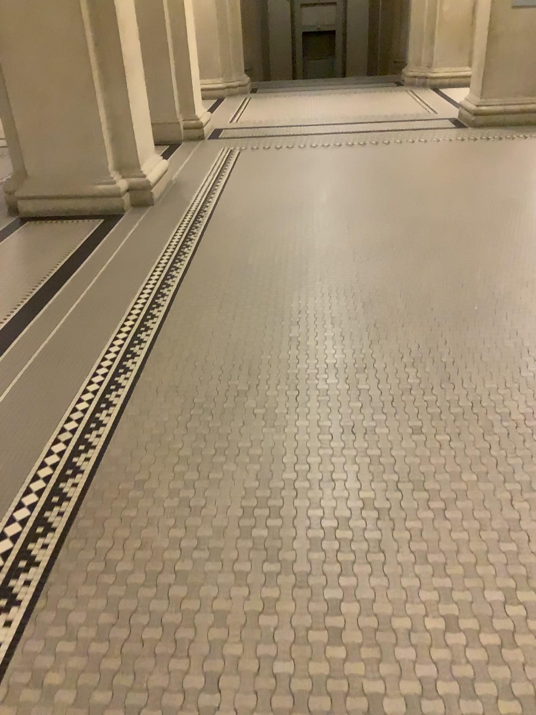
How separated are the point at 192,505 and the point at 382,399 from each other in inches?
33.3

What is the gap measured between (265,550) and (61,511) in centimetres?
65

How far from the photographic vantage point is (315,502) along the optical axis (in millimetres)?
1787

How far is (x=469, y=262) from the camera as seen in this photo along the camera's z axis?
3.39 m

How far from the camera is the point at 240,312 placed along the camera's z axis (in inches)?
116

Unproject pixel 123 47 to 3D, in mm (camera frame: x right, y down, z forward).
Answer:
(-1029, -2160, 4242)

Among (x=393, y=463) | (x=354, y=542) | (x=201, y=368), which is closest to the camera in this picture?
(x=354, y=542)

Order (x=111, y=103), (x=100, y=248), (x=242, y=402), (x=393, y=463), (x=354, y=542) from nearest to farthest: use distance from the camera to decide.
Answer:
(x=354, y=542) < (x=393, y=463) < (x=242, y=402) < (x=100, y=248) < (x=111, y=103)

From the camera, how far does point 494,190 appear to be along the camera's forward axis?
4.64 m

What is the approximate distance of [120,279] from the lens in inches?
134

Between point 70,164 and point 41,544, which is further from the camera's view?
point 70,164

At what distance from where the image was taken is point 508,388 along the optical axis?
2270 mm

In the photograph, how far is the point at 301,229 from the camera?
401cm

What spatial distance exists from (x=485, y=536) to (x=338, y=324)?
4.40 ft

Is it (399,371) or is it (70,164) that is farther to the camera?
(70,164)

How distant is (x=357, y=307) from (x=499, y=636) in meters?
1.79

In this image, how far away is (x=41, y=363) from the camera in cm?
260

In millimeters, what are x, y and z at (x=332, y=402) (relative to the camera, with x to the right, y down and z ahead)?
(247, 198, 2238)

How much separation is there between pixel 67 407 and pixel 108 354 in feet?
1.32

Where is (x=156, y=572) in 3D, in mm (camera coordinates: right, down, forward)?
(-296, 596, 1588)

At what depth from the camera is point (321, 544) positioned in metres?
1.65

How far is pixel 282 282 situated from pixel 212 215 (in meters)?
1.37

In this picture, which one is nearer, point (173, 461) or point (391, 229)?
point (173, 461)
